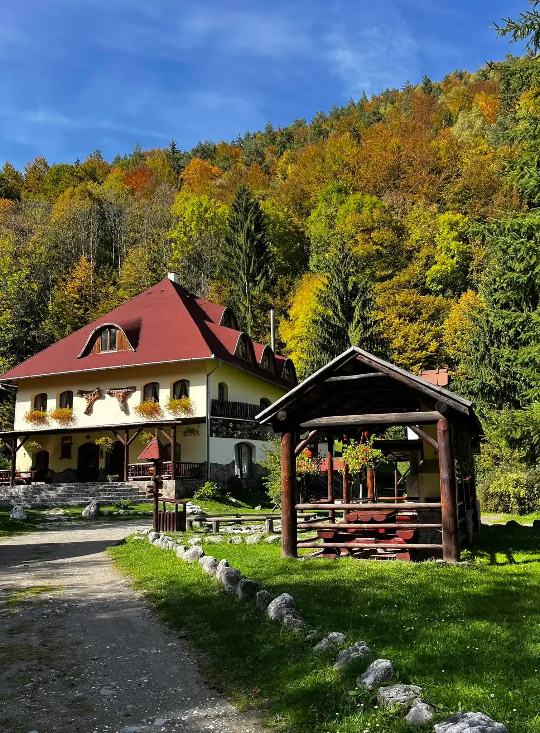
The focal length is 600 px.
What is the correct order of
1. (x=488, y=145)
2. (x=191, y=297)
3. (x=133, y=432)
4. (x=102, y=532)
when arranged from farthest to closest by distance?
(x=488, y=145), (x=191, y=297), (x=133, y=432), (x=102, y=532)

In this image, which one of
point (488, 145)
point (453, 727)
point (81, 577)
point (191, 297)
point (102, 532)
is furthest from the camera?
point (488, 145)

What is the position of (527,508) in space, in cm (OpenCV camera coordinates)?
(1043, 573, 2419)

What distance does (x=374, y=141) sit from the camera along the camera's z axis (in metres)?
54.7

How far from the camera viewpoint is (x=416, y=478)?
16109 millimetres

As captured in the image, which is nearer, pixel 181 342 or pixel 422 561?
pixel 422 561

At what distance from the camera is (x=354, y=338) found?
1356 inches

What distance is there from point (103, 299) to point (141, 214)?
13.1 meters

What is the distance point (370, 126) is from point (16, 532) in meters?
62.0

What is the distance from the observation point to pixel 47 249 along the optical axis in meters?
54.6

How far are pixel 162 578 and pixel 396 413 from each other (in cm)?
479

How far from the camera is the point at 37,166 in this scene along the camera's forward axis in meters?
72.6

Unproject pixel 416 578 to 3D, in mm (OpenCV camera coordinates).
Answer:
(2124, 3086, 8680)

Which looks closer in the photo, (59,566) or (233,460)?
(59,566)

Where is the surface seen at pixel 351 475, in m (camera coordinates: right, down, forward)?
(3.18, 4.25, 23.23)

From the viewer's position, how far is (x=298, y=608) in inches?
271

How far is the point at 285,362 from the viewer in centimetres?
3916

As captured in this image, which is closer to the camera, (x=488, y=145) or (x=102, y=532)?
(x=102, y=532)

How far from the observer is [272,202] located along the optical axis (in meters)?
58.0

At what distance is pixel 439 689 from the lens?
4309 mm

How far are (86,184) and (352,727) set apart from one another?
226ft

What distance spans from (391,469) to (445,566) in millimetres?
27271

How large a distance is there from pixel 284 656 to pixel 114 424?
2750 cm
